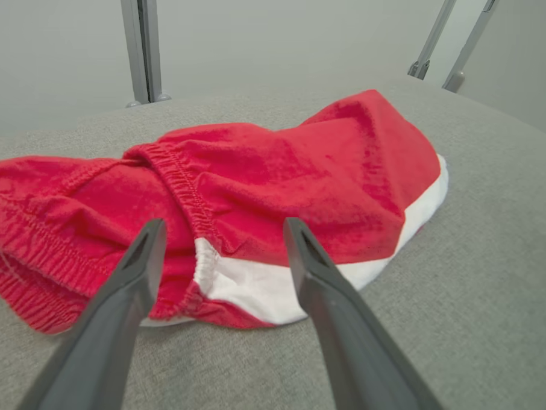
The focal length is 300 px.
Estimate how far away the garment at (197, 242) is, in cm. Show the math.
Actual size: about 11.1 cm
Opposite edges: (176, 130), (213, 324)
Size in the image = sqrt((213 - 176)^2 + (324 - 130)^2) = 197 px
Distance from the camera = focal length * actual size / size in the image = 300 * 11.1 / 197 = 16.9 cm
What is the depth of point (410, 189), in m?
0.196
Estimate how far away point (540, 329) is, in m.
0.174
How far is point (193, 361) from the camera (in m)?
0.141
